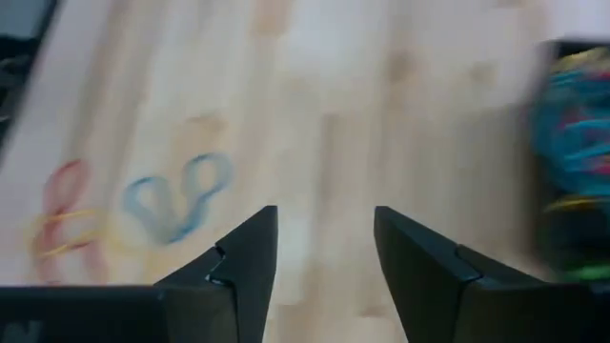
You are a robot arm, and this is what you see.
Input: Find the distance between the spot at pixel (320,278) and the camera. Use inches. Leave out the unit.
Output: 9.2
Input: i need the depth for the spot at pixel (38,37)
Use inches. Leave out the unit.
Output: 13.6
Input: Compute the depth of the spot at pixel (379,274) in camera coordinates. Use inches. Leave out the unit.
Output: 9.0
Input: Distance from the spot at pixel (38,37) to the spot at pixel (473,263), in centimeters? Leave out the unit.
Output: 46.7
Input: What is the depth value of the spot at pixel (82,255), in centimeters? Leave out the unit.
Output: 26.6
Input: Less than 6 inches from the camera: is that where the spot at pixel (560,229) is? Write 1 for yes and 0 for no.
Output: 0
